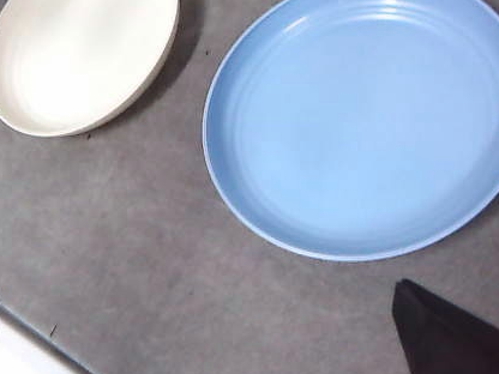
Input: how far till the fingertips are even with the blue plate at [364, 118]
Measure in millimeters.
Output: About 240 mm, forward only.
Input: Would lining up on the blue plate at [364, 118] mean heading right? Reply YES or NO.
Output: YES
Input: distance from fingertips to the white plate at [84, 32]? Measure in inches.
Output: The fingertips are 16.5 in from the white plate at [84, 32].
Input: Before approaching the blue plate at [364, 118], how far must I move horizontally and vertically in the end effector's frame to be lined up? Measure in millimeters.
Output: The alignment correction needed for the blue plate at [364, 118] in the gripper's own frame is 111 mm to the right and 25 mm down.
